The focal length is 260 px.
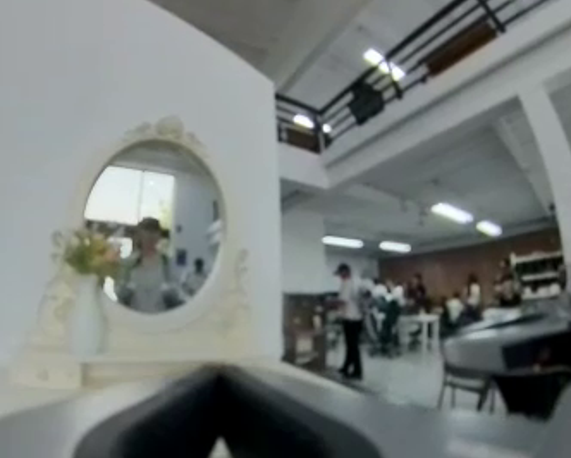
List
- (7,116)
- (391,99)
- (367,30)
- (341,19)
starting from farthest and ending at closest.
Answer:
(367,30) → (341,19) → (391,99) → (7,116)

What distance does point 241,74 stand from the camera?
1.06m

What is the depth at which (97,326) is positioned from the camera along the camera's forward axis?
1.648 ft

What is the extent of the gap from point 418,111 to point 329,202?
2188 millimetres

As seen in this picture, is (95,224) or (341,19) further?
(341,19)

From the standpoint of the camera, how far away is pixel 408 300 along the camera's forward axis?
238.60 inches

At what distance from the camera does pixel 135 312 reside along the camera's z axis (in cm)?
62.1

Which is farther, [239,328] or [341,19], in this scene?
[341,19]

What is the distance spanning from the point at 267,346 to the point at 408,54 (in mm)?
3903

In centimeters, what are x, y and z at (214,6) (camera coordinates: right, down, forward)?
(-100.8, -397.9, 369.1)

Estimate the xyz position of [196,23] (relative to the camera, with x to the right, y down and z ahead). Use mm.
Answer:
(-1407, -3874, 3927)

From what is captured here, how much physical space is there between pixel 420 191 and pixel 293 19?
380.8 cm

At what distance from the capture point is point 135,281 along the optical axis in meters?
0.66

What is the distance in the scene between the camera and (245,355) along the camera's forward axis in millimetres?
782

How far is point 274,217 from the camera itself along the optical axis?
992 mm

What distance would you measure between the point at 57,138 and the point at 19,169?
15.3 centimetres

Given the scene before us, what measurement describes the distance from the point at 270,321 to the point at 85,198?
2.387 ft

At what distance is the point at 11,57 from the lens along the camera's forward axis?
49.3 centimetres

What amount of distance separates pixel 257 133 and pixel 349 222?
186.81 inches

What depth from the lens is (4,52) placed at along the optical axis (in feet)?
1.56

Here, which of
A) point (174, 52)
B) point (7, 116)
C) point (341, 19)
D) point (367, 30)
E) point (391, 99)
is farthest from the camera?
point (367, 30)

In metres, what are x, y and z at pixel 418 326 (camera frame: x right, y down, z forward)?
(2.934, 2.017, 5.367)

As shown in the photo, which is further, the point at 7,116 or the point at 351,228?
the point at 351,228
